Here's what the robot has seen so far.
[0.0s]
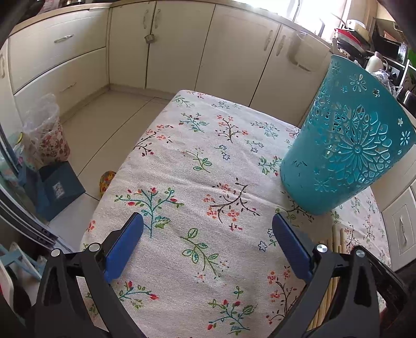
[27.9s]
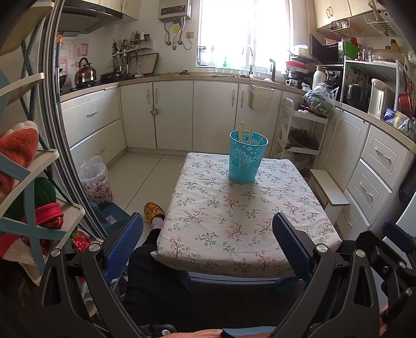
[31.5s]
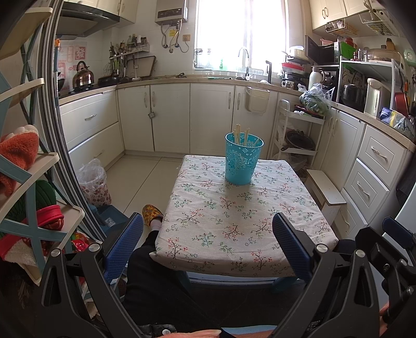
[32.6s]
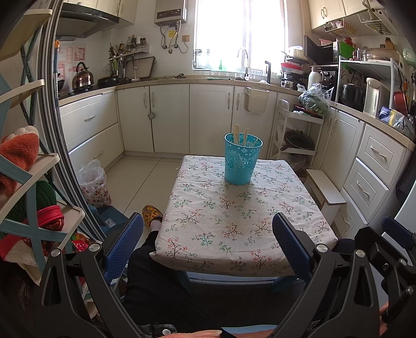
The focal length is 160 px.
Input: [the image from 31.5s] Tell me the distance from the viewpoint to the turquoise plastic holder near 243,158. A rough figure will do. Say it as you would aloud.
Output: fifty centimetres
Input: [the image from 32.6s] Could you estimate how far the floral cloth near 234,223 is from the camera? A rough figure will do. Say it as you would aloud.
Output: forty-one centimetres
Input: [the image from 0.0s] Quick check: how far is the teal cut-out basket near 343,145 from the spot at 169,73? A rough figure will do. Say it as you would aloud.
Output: one hundred four centimetres
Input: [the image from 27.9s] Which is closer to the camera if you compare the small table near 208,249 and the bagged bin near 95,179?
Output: the small table
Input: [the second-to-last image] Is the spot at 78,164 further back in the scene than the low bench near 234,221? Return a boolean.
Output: true
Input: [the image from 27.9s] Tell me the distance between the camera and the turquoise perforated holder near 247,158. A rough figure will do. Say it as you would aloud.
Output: forty-nine centimetres
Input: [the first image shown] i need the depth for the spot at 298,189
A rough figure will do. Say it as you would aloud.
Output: sixteen centimetres
